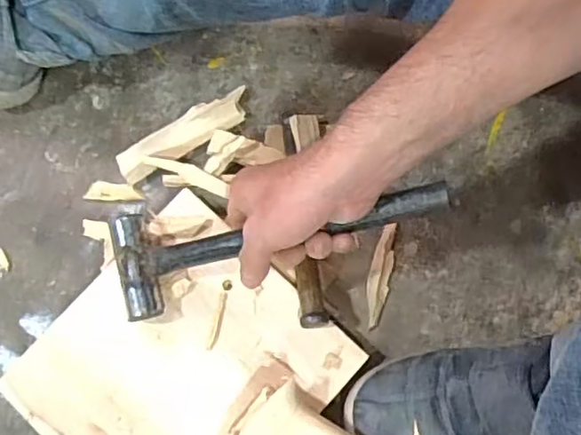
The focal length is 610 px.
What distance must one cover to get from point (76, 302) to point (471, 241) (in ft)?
1.198

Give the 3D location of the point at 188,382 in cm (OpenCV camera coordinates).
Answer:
(-8.8, 14.2, 52.2)

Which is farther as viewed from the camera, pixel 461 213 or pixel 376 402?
pixel 461 213

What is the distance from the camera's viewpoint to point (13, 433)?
1.781 feet

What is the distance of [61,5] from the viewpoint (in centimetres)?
50.9

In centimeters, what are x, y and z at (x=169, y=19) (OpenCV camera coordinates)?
(-10.5, -17.0, 52.2)

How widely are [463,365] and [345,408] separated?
0.340 ft

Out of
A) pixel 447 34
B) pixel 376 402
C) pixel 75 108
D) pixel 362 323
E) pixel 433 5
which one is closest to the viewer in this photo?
pixel 447 34

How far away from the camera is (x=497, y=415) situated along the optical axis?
45.5cm

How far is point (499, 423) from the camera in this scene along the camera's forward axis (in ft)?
1.500

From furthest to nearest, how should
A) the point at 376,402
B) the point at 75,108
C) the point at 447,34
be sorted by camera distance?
the point at 75,108
the point at 376,402
the point at 447,34

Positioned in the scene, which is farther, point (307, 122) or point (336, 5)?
point (307, 122)

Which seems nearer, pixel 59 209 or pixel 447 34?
pixel 447 34

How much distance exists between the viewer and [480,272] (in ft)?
1.819

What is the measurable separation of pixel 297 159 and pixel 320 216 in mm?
41

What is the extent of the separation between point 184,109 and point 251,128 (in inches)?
2.85

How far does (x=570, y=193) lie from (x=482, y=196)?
8.7 cm

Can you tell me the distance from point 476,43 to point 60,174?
43.0 centimetres

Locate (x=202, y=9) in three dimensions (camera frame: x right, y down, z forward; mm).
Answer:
(-73, -173, 504)

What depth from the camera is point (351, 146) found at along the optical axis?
1.233 ft

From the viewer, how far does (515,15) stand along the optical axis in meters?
0.314

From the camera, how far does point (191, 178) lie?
0.565 m

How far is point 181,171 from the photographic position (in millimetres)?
566
